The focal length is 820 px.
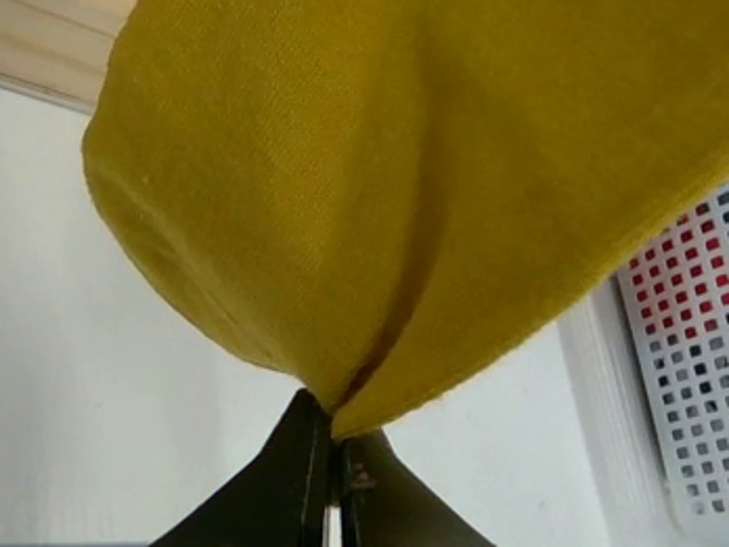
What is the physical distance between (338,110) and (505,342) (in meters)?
0.035

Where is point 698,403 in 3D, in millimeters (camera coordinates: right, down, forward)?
(184, 72, 457)

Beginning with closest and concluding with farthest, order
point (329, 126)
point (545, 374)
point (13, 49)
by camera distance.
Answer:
point (329, 126) → point (13, 49) → point (545, 374)

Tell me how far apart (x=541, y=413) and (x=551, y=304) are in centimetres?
34.2

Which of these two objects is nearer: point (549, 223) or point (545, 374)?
point (549, 223)

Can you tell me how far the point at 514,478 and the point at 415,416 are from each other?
0.230 feet

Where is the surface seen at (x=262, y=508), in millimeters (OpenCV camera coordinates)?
(-11, 26, 90)

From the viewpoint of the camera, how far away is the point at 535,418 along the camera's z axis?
16.22 inches

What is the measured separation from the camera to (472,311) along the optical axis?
95 millimetres

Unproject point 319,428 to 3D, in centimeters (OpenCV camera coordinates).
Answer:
(-0.7, 2.3, 12.0)

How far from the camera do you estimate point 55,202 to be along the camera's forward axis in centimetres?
25.9

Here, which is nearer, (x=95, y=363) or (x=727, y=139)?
(x=727, y=139)

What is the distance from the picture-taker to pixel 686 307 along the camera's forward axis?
0.466 m

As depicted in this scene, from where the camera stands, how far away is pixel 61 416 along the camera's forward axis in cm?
23.6

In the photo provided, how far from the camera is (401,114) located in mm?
100

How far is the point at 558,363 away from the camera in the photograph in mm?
445

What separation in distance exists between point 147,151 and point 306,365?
1.39 inches

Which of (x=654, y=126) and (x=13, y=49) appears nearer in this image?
(x=654, y=126)

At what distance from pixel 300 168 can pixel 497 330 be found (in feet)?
0.104

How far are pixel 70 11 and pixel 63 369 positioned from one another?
4.14 inches

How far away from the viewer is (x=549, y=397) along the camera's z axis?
428 mm

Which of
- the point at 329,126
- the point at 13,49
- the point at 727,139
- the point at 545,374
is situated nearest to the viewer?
the point at 727,139

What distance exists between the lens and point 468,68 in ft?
0.311
